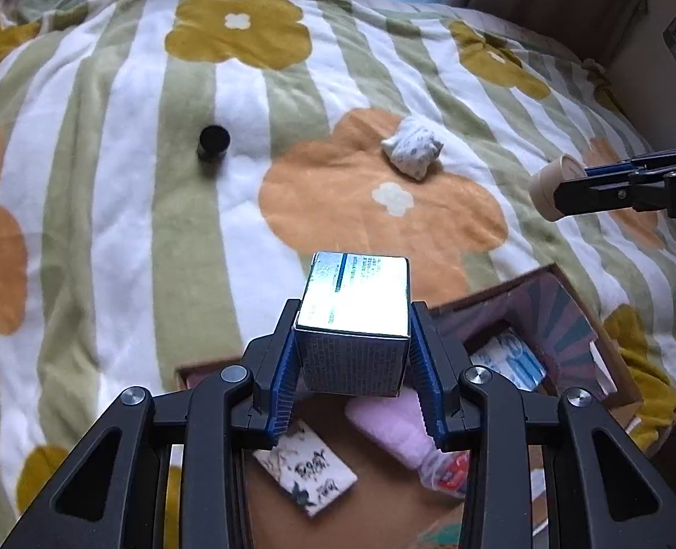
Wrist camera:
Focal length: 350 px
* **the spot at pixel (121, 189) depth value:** 29cm.
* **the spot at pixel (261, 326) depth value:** 28cm.
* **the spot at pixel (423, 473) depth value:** 23cm.
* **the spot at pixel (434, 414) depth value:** 8cm.
